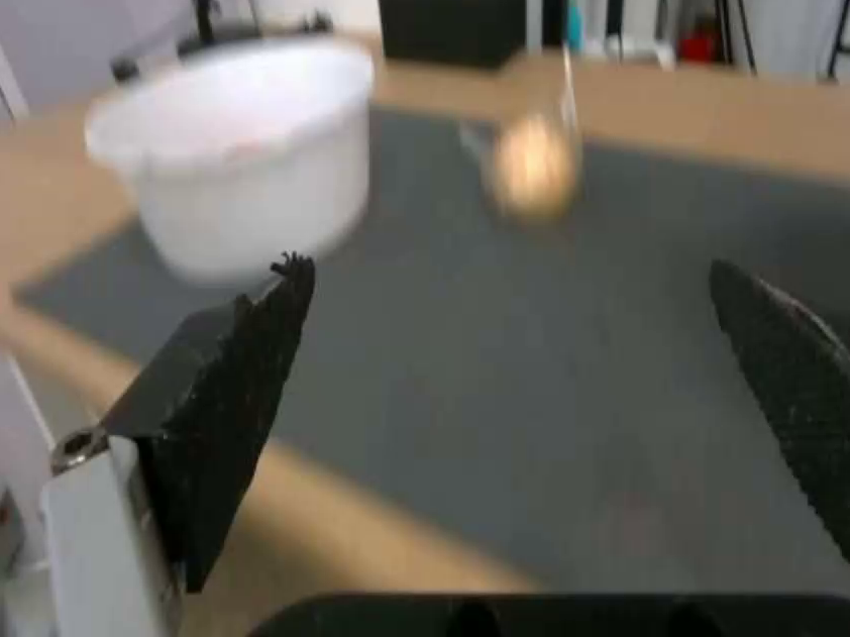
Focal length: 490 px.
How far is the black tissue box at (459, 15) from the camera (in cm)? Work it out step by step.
Real size ≈ 22.3 cm
Edge pixels: (380, 11), (525, 19)
Size in the image = √((525 − 380)² + (19 − 11)²) = 145 px
Depth = focal length × real size / size in the image = 490 × 22.3 / 145 = 75.4 cm
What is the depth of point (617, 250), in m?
0.400
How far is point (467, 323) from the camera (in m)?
0.352
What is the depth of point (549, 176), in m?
0.422
